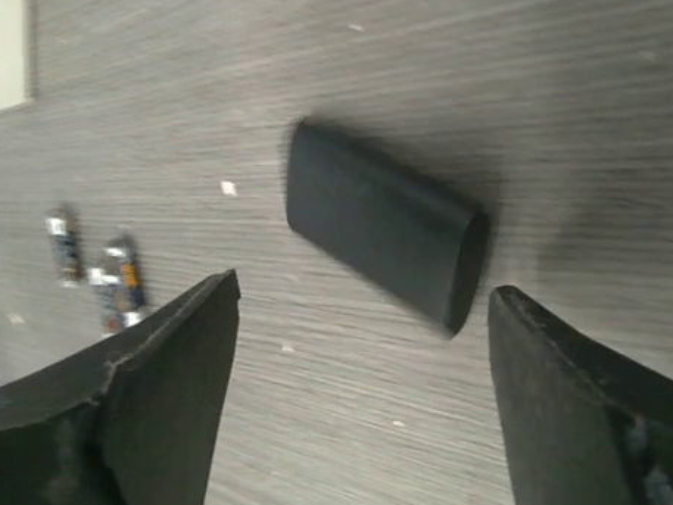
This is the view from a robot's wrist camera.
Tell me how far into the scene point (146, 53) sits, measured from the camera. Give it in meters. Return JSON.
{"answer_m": 0.217}

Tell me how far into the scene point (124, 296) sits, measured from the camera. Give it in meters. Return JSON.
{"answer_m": 0.292}

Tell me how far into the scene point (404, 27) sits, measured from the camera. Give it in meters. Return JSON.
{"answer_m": 0.148}

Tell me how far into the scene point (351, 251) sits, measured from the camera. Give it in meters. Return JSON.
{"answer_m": 0.174}

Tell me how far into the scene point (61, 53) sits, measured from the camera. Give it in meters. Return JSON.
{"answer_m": 0.254}

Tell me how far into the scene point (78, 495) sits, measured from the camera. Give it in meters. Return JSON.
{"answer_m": 0.074}

